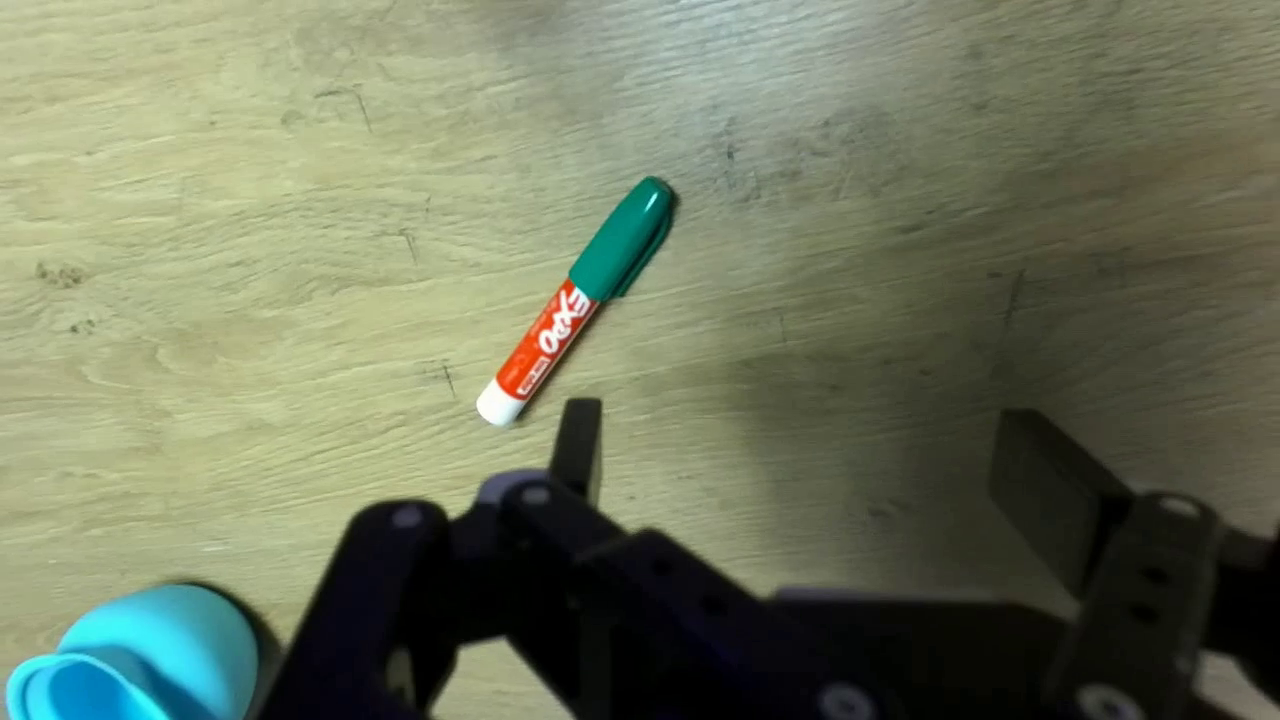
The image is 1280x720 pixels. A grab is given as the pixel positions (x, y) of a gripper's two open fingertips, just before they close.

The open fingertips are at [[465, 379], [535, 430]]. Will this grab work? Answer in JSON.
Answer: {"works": false, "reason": "off_balance"}

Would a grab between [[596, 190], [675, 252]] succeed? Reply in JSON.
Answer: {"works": false, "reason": "off_balance"}

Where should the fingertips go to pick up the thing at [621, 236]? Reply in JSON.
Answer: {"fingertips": [[536, 277], [610, 334]]}

